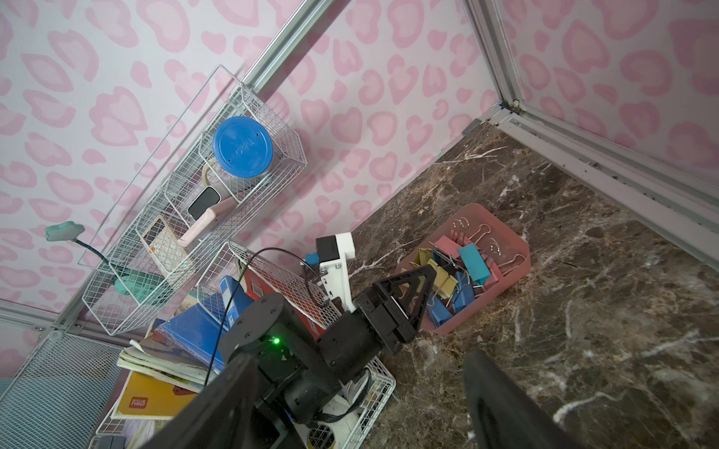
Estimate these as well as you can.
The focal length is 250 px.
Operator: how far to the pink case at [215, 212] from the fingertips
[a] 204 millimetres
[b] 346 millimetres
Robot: b
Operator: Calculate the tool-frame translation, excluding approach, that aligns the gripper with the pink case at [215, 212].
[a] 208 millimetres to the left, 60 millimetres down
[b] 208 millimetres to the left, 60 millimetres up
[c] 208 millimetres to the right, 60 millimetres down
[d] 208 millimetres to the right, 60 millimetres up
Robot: a
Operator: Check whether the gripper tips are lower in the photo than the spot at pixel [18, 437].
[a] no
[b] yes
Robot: a
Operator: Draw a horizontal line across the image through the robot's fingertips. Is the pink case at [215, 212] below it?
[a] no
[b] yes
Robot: a
